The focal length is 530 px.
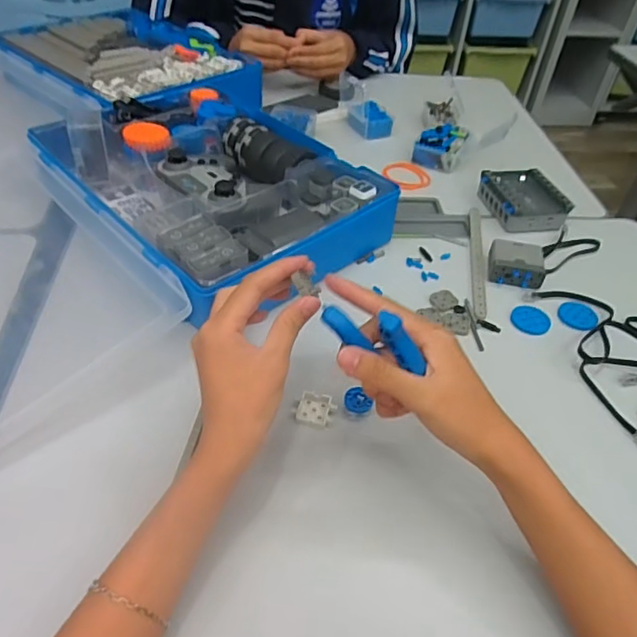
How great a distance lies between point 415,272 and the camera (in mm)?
581

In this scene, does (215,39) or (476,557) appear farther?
(215,39)

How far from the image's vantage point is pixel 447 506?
38.1 centimetres

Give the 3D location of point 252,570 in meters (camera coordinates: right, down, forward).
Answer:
(-0.045, 0.169, 0.342)

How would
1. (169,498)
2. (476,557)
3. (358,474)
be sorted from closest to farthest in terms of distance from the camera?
(169,498) < (476,557) < (358,474)

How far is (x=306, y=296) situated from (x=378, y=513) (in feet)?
0.545

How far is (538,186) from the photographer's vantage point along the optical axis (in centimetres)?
67.2

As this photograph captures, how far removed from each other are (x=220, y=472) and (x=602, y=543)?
0.759 feet

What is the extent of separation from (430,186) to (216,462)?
523 millimetres

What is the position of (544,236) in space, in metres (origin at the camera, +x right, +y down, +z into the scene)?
(0.268, -0.096, 0.629)

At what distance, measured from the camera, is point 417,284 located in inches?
22.30

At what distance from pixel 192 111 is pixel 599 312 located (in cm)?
54.2

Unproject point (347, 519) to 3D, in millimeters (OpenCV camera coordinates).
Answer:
(21, 146, 371)

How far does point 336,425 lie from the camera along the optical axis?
16.98 inches

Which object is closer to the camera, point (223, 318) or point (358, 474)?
point (223, 318)

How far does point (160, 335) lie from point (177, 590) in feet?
0.701

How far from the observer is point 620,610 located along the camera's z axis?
28.4 cm

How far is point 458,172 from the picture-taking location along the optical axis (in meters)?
0.735

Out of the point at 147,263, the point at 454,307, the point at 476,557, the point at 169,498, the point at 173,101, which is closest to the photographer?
the point at 169,498

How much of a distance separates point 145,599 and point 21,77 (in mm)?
804

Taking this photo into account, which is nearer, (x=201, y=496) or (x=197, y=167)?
(x=201, y=496)

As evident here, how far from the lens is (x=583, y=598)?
299 millimetres

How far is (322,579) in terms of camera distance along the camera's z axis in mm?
342
